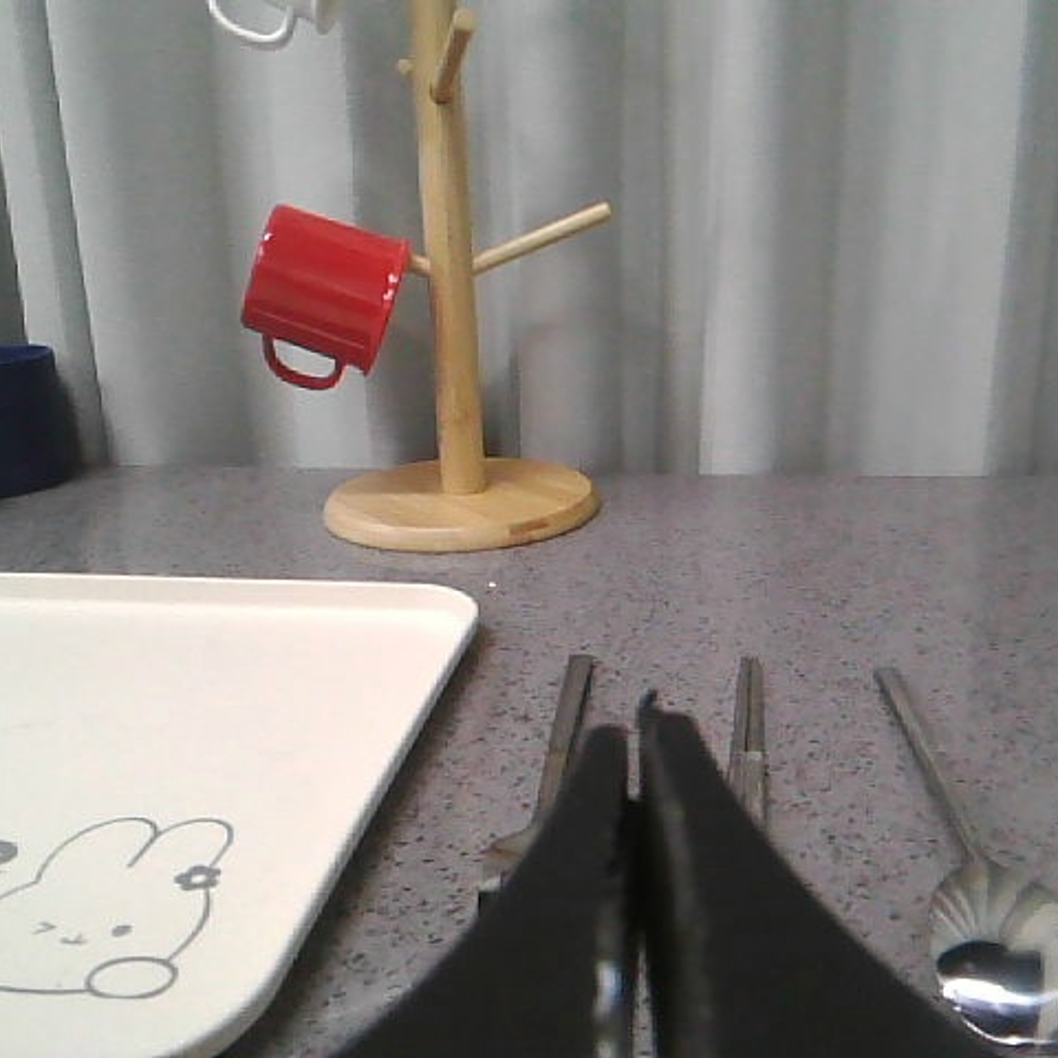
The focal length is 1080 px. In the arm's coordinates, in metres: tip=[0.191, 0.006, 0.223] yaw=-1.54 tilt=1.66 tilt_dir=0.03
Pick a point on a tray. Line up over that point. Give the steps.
Tray: pixel (190, 708)
Going straight down, the gripper lands: below the image
Error right in the image ≈ -0.160 m
Error up in the image ≈ 0.243 m
Image right, in the arm's axes = (cos(yaw), sin(yaw)) = (cos(-1.54), sin(-1.54)) = (0.031, -1.000)
Image up, in the arm's axes = (-sin(yaw), cos(yaw)) = (1.000, 0.031)
Move = error right × image right + error up × image up = -0.160 × (0.031, -1.000) + 0.243 × (1.000, 0.031) = (0.238, 0.168) m
Goal = tip + move = (0.191, 0.006) + (0.238, 0.168) = (0.429, 0.174) m
Distance to move = √(0.238² + 0.168²) = 0.291 m
Lined up before moving (within 0.02 m)? 0.291 ≥ 0.02, so no
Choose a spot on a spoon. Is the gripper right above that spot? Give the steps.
Spoon: pixel (1001, 959)
Going straight down, the gripper lands: below the image
Error right in the image ≈ 0.082 m
Error up in the image ≈ 0.114 m
Image right, in the arm's axes = (cos(yaw), sin(yaw)) = (cos(-1.54), sin(-1.54)) = (0.031, -1.000)
Image up, in the arm's axes = (-sin(yaw), cos(yaw)) = (1.000, 0.031)
Move = error right × image right + error up × image up = 0.082 × (0.031, -1.000) + 0.114 × (1.000, 0.031) = (0.117, -0.078) m
Goal = tip + move = (0.191, 0.006) + (0.117, -0.078) = (0.308, -0.072) m
Distance to move = √(0.117² + (-0.078)²) = 0.141 m
Lined up (within 0.02 m)? 0.141 ≥ 0.02, so no
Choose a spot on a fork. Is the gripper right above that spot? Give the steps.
Fork: pixel (563, 726)
Going straight down, the gripper lands: below the image
Error right in the image ≈ -0.028 m
Error up in the image ≈ 0.231 m
Image right, in the arm's axes = (cos(yaw), sin(yaw)) = (cos(-1.54), sin(-1.54)) = (0.031, -1.000)
Image up, in the arm's axes = (-sin(yaw), cos(yaw)) = (1.000, 0.031)
Move = error right × image right + error up × image up = -0.028 × (0.031, -1.000) + 0.231 × (1.000, 0.031) = (0.230, 0.035) m
Goal = tip + move = (0.191, 0.006) + (0.230, 0.035) = (0.421, 0.041) m
Distance to move = √(0.230² + 0.035²) = 0.233 m
Lined up (within 0.02 m)? 0.233 ≥ 0.02, so no
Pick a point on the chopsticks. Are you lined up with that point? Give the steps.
Chopsticks: pixel (750, 717)
Going straight down, the gripper lands: below the image
Error right in the image ≈ 0.036 m
Error up in the image ≈ 0.238 m
Image right, in the arm's axes = (cos(yaw), sin(yaw)) = (cos(-1.54), sin(-1.54)) = (0.031, -1.000)
Image up, in the arm's axes = (-sin(yaw), cos(yaw)) = (1.000, 0.031)
Move = error right × image right + error up × image up = 0.036 × (0.031, -1.000) + 0.238 × (1.000, 0.031) = (0.239, -0.029) m
Goal = tip + move = (0.191, 0.006) + (0.239, -0.029) = (0.430, -0.023) m
Distance to move = √(0.239² + (-0.029)²) = 0.241 m
Lined up (within 0.02 m)? 0.241 ≥ 0.02, so no
